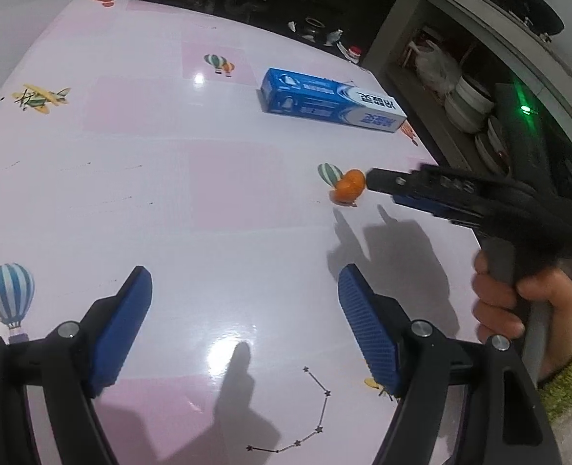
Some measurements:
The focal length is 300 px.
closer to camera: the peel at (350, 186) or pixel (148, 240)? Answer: Pixel (148, 240)
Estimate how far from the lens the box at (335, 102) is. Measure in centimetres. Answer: Around 32.6 cm
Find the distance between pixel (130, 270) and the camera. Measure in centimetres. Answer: Around 17.8 cm
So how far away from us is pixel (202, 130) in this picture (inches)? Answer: Around 10.4 in
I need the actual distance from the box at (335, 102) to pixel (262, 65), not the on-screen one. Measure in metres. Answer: Around 0.127 m
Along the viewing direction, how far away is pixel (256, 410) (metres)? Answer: Around 0.166 m
